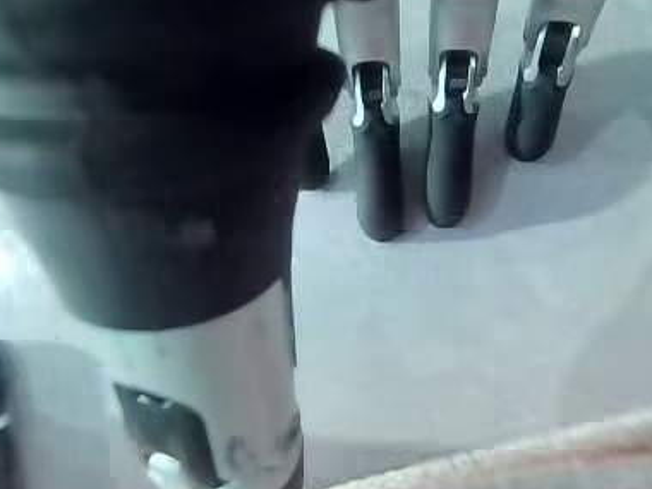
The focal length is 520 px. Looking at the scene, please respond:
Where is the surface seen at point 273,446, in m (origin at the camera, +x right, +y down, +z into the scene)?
(-0.007, 0.028, 0.073)

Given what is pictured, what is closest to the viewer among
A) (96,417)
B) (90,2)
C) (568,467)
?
(90,2)

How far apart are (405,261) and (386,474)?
4.9cm

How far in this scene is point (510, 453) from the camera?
114mm

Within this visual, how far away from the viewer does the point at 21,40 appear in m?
0.044

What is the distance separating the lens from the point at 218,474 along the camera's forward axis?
2.79 inches

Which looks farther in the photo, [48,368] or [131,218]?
[48,368]

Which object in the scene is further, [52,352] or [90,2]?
[52,352]

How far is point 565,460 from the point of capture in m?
0.112

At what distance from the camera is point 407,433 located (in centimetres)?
12.0

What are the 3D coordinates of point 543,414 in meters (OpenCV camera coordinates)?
(0.048, 0.037, 0.112)

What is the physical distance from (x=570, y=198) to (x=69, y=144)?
0.106 metres

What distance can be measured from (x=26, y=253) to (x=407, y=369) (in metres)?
0.102

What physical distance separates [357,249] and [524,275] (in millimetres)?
40

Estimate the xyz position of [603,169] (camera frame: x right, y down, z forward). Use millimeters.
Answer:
(65, -18, 116)

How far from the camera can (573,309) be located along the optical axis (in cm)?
11.7

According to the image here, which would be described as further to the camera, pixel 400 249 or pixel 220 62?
pixel 400 249

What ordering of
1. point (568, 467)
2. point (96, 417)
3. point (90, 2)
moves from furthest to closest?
point (96, 417), point (568, 467), point (90, 2)

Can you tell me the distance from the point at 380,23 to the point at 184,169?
0.244ft

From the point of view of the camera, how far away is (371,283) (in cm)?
12.6

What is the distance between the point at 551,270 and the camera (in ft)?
0.387

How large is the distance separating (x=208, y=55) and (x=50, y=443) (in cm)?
12.8

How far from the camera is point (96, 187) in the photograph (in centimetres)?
5.0
